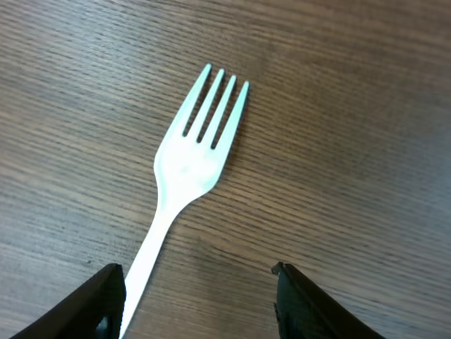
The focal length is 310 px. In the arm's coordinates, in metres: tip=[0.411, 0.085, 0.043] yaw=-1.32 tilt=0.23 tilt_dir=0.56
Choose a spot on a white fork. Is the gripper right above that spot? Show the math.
White fork: at (188, 163)
Spot straight below the gripper: (208, 214)
Gap right in the image ≈ -0.010 m
Gap up in the image ≈ 0.026 m
Image right, in the arm's axes = (cos(yaw), sin(yaw)) = (cos(-1.32), sin(-1.32)) = (0.248, -0.969)
Image up, in the arm's axes = (-sin(yaw), cos(yaw)) = (0.969, 0.248)
Move = gap right × image right + gap up × image up = -0.010 × (0.248, -0.969) + 0.026 × (0.969, 0.248) = (0.023, 0.016) m
Goal = tip + move = (0.411, 0.085) + (0.023, 0.016) = (0.434, 0.101) m
Length of the move = √(0.023² + 0.016²) = 0.028 m
Lined up (within 0.02 m)? 0.028 ≥ 0.02, so no
